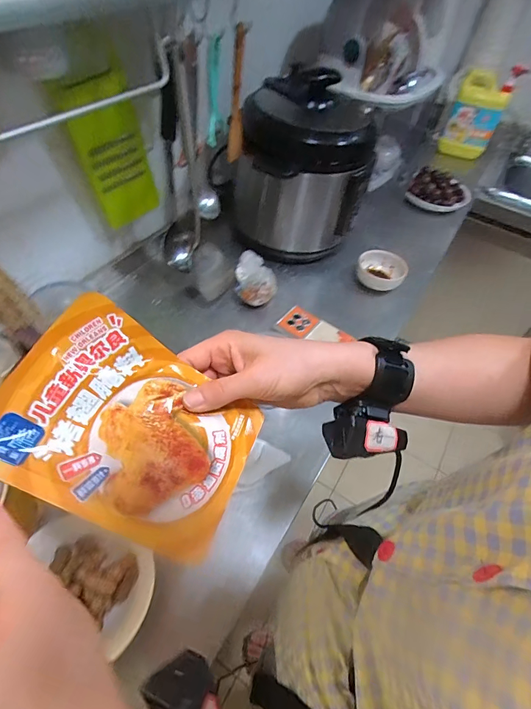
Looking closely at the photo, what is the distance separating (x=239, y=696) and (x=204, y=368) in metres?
1.06

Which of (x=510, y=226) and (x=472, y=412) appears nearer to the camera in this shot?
(x=472, y=412)

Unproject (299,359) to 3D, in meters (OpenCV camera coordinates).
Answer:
(0.024, 0.003, 0.264)

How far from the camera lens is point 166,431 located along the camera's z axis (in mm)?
240

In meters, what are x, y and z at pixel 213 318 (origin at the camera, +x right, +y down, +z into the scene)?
(-0.102, -0.069, 0.731)

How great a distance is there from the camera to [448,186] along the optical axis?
0.99m

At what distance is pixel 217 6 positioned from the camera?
47.4 cm

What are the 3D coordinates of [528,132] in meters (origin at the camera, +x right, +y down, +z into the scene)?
(0.905, -0.763, 1.312)

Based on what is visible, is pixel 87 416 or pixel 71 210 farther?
pixel 71 210

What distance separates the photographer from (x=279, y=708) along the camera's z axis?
0.38 m

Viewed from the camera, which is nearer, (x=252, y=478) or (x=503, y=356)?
(x=503, y=356)

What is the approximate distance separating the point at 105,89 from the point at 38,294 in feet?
1.03

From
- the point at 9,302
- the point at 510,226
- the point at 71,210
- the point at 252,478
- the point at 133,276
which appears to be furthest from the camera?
the point at 510,226

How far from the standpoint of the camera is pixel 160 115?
21.40 inches

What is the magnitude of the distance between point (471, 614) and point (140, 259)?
740 millimetres

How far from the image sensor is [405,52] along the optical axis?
804 mm

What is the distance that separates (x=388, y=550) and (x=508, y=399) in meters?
0.16

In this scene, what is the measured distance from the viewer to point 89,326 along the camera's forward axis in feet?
0.73

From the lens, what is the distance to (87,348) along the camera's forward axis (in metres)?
0.22

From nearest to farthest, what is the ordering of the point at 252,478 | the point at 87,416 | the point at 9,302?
the point at 87,416
the point at 9,302
the point at 252,478

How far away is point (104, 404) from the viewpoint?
226 millimetres

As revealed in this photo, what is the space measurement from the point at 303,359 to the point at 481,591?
6.31 inches

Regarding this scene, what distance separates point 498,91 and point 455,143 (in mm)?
164
